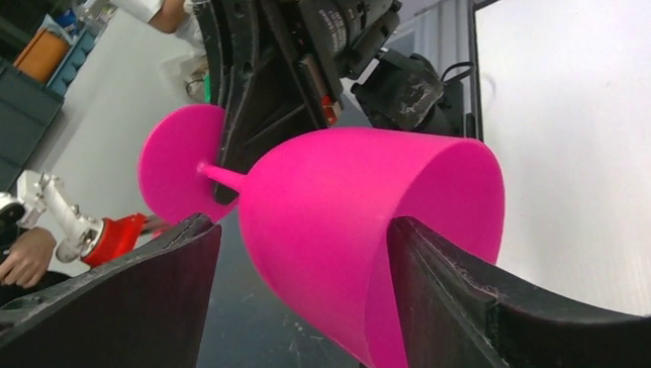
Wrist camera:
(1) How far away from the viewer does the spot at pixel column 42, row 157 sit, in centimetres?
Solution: Approx. 200.8 centimetres
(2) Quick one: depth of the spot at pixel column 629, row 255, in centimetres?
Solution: Approx. 37.6 centimetres
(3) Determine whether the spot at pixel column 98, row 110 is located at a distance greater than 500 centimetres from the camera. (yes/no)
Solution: No
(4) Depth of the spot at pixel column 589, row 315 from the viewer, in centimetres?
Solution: Approx. 6.2 centimetres
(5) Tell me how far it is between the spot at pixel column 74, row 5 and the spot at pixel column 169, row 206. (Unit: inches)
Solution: Approx. 116.2 inches
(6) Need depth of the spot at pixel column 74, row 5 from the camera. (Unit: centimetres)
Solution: Approx. 256.4 centimetres
